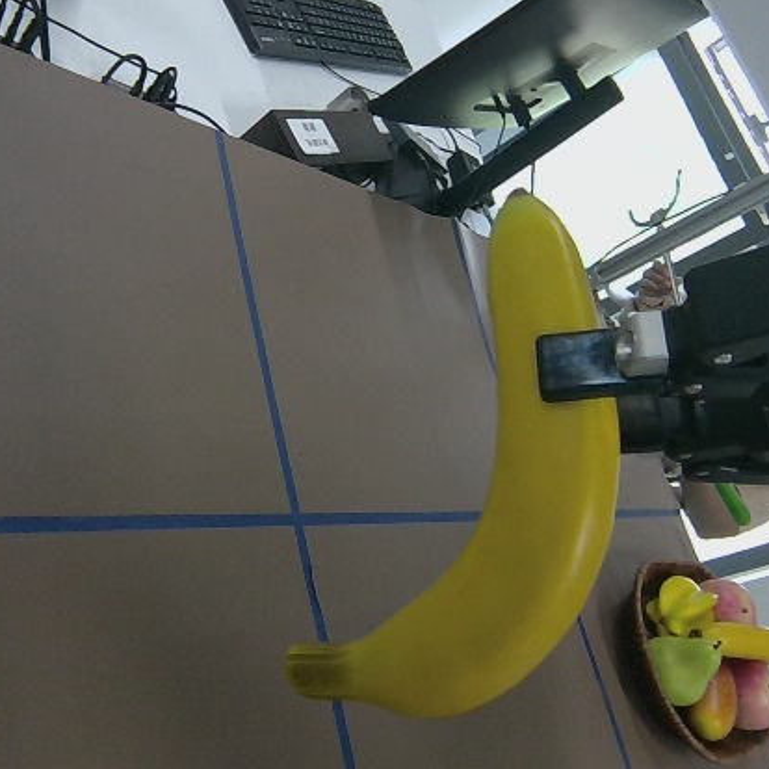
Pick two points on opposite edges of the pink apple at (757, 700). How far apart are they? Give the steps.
Actual span ≈ 7.6 cm
Edge pixels: (752, 660), (762, 728)
Span in the image = √((762 − 752)² + (728 − 660)²) = 69 px
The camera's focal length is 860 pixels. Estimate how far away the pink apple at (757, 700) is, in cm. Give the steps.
Depth = focal length × actual span ÷ span in the image = 860 × 7.6 ÷ 69 = 94.7 cm
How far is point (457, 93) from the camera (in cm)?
109.5
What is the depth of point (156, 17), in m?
1.048
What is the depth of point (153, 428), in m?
0.637
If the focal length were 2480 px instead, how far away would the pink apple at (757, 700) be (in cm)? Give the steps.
Depth = focal length × actual span ÷ span in the image = 2480 × 7.6 ÷ 69 = 273.2 cm
